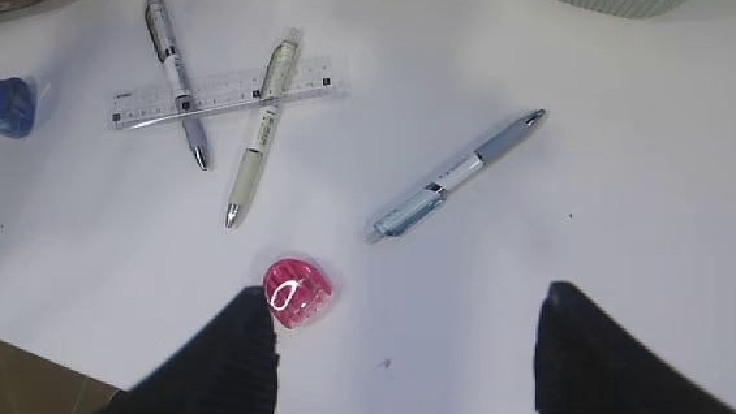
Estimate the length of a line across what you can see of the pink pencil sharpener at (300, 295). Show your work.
Physical size ≈ 4.2 cm
Endpoints: (275, 262), (315, 315)
Size in pixels = √((315 − 275)² + (315 − 262)²) = 66 px
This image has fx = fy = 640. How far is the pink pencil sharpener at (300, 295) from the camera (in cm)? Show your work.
Distance from the camera = focal length × physical size ÷ size in pixels = 640 × 4.2 ÷ 66 = 40.7 cm
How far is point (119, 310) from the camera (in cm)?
43.3
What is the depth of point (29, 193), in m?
0.459
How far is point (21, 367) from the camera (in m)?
1.198
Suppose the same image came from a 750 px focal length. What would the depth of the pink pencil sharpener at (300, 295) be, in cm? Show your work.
Distance from the camera = focal length × physical size ÷ size in pixels = 750 × 4.2 ÷ 66 = 47.7 cm
